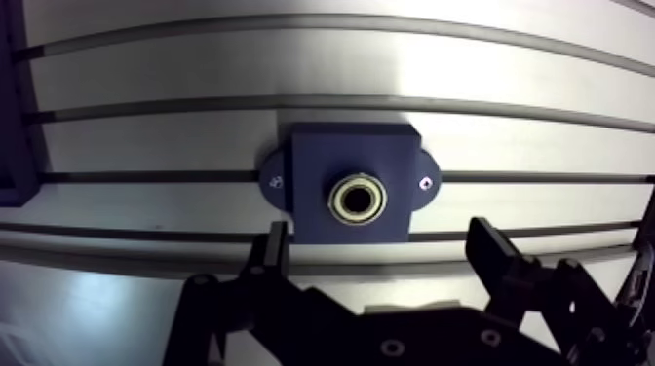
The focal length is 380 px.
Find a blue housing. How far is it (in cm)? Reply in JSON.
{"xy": [322, 156], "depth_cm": 21.3}
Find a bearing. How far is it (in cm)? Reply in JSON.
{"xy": [358, 198], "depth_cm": 22.2}
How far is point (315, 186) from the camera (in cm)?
22.1
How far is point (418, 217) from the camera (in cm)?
26.1
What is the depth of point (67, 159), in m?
0.237
